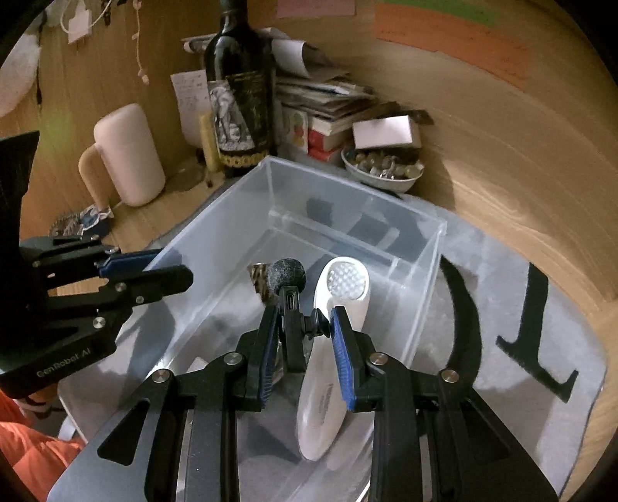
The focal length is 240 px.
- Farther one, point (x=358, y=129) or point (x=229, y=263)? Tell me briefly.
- Of point (x=358, y=129) and point (x=229, y=263), the more distant from the viewpoint is point (x=358, y=129).
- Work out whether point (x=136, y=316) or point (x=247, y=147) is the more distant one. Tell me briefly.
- Comparing point (x=247, y=147) and point (x=136, y=316), the more distant object is point (x=247, y=147).
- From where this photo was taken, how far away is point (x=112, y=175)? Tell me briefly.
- From where the picture was taken, point (x=112, y=175) is about 24.9 cm away.
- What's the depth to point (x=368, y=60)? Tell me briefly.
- Point (x=368, y=60) has a depth from the camera of 24.4 cm.
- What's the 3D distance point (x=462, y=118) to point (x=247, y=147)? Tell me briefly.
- Measured point to point, point (x=462, y=118) and point (x=247, y=147) are 27.5 cm apart.
